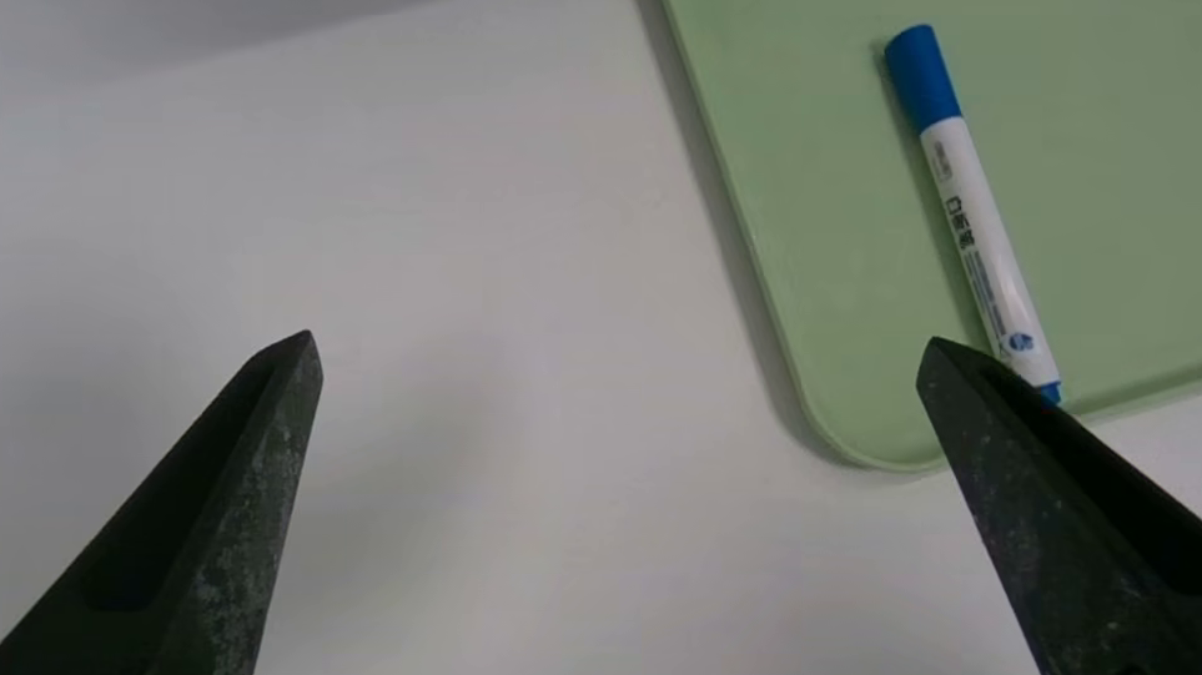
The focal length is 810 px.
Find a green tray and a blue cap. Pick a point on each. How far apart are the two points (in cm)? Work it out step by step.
Green tray: at (1152, 51), depth ≈ 30.7 cm
Blue cap: at (914, 58), depth ≈ 29.1 cm
Gap in the image plane ≈ 10.0 cm
Depth gap = 30.7 - 29.1 = 1.6 cm
Distance = √(gap in the image plane² + depth gap²) = √(10.0² + 1.6²) = 10.1 cm
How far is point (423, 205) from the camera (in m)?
0.30
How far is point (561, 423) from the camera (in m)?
0.28
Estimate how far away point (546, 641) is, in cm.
27.1
